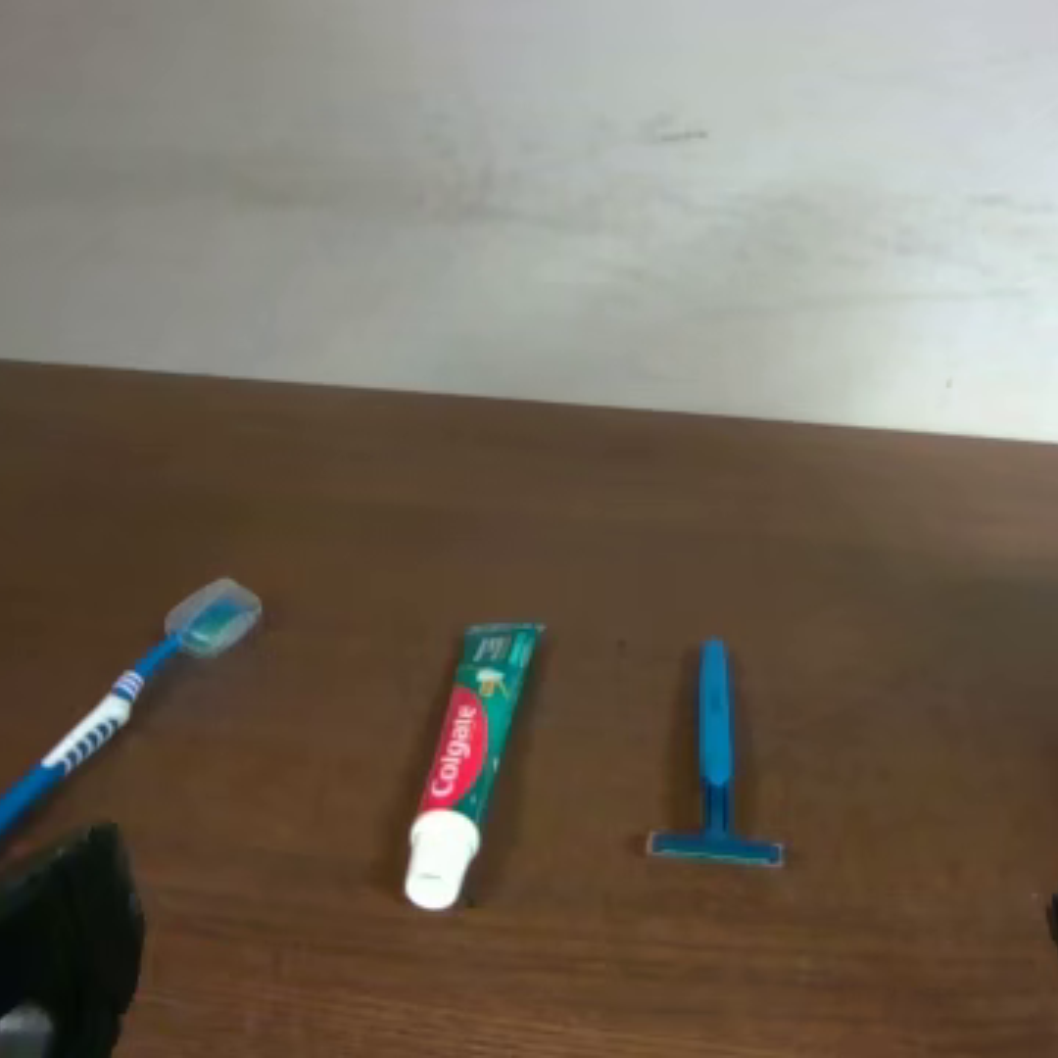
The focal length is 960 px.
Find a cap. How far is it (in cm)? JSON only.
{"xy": [445, 839], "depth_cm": 28.6}
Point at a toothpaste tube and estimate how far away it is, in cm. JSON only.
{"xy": [498, 645], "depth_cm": 38.0}
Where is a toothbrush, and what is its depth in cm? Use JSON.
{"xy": [216, 615], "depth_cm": 39.1}
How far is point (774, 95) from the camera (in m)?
0.525
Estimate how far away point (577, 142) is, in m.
0.548
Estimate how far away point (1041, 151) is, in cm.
52.5
